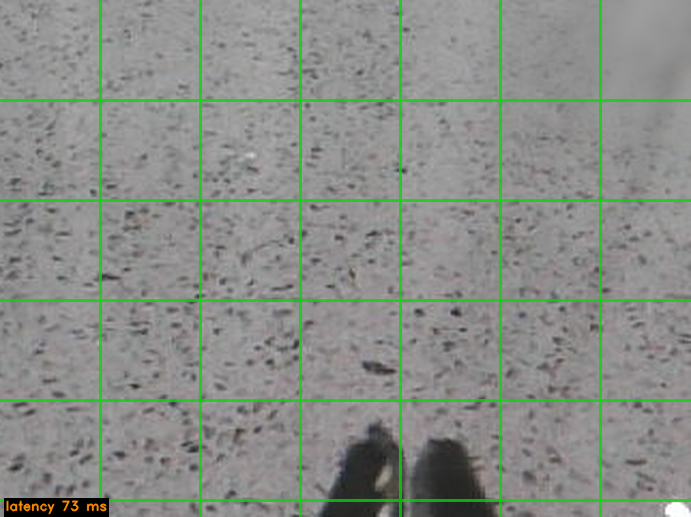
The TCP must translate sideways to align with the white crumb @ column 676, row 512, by 4.5 cm right.
